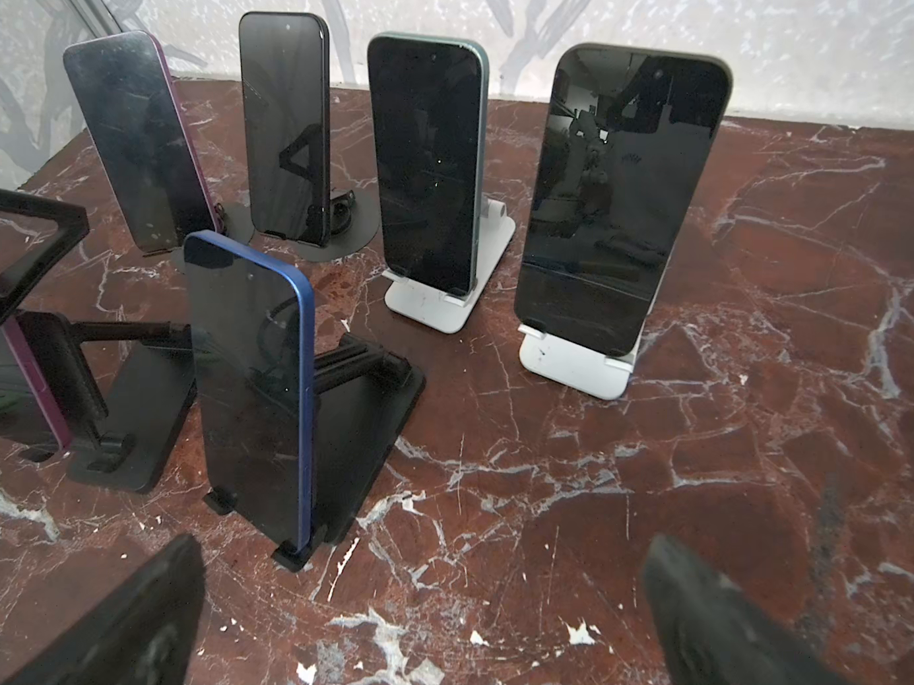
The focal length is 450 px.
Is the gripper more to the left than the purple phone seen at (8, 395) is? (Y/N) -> N.
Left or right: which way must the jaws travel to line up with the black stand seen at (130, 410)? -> Left.
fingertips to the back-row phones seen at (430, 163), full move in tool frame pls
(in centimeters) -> 0.3 cm to the right / 3.8 cm up / 20.6 cm forward.
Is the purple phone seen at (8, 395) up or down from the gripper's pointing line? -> Down.
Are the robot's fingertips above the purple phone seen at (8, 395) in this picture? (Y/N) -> N.
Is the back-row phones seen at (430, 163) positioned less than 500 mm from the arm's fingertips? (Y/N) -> Y.
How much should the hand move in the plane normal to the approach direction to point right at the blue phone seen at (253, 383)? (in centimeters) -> 7.6 cm to the left / 3.2 cm down.
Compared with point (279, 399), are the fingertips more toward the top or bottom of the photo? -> Bottom.
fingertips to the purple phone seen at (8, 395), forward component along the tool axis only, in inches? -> 4.8 in.
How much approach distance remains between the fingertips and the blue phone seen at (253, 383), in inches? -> 3.9 in.
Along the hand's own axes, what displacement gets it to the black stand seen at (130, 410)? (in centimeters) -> 21.8 cm to the left / 12.8 cm down / 19.8 cm forward.
